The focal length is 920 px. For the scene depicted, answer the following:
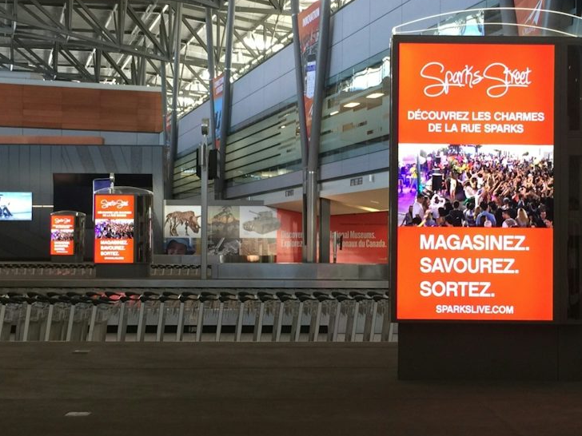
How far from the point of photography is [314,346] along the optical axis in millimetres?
7733

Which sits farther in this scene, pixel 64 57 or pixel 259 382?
pixel 64 57

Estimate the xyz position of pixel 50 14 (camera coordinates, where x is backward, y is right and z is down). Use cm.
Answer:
(-4699, -1205, -1022)

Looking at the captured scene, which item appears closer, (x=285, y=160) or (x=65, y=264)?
(x=65, y=264)

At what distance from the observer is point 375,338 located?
13.5 metres

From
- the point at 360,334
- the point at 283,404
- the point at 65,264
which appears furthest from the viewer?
the point at 65,264

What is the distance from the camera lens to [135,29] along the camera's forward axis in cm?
5644

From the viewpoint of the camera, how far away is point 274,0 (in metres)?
42.8

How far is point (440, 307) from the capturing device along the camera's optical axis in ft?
19.7

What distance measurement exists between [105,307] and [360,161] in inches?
708

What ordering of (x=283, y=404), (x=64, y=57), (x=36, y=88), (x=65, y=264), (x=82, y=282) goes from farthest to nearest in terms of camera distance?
1. (x=64, y=57)
2. (x=36, y=88)
3. (x=65, y=264)
4. (x=82, y=282)
5. (x=283, y=404)

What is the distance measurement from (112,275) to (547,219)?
1478 centimetres

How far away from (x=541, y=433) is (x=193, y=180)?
187ft

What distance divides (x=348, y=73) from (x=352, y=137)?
2878 millimetres

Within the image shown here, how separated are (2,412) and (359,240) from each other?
32.8 metres

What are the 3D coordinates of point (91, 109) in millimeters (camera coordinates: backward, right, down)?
(-35503, -7581, -4152)

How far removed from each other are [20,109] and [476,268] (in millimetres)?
31854

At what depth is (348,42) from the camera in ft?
105

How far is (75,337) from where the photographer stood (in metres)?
13.2

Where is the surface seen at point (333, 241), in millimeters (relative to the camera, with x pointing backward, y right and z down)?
(-37516, 1749, 962)

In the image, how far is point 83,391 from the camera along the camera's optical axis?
5381 millimetres

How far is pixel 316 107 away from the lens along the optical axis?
31451 millimetres
